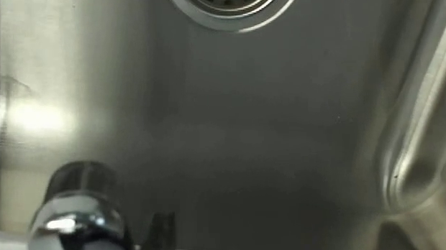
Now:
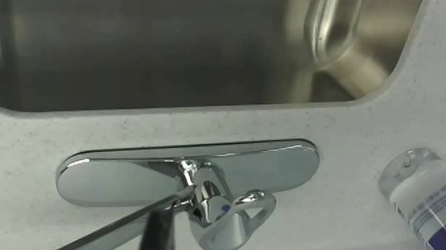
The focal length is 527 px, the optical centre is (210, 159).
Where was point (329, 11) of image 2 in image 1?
[411, 144]
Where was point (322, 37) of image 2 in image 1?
[398, 176]
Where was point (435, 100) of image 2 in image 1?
out of view
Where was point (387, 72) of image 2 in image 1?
out of view
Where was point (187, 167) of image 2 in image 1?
out of view
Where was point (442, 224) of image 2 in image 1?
out of view
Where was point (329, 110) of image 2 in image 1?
out of view
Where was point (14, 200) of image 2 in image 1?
out of view
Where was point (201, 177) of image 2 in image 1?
out of view
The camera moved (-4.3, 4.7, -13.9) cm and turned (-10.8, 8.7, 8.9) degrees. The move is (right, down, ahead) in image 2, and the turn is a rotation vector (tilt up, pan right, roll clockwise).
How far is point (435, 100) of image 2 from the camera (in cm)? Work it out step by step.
Same point in image 1: out of view, so can't triangulate
Depth by eye ~ 54.2 cm
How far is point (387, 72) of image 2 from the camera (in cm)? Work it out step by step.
Same point in image 1: out of view, so can't triangulate
Depth by eye ~ 52.6 cm
